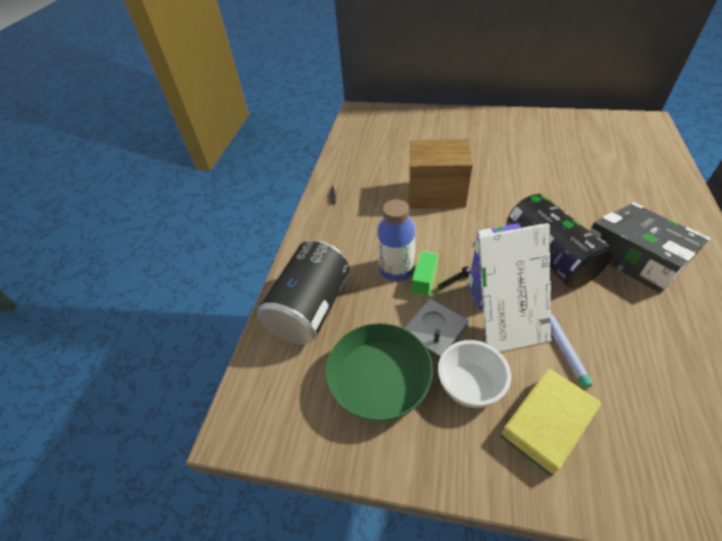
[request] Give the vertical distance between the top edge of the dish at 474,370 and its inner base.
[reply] 0.027 meters
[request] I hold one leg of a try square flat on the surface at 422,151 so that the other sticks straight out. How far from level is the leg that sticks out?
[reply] 90°
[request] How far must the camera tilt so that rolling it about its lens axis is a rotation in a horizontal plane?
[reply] 41°
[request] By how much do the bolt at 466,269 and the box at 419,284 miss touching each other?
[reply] 0.007 meters
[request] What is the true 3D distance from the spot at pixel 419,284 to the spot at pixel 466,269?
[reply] 0.068 meters
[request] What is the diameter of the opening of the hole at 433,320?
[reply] 0.027 meters
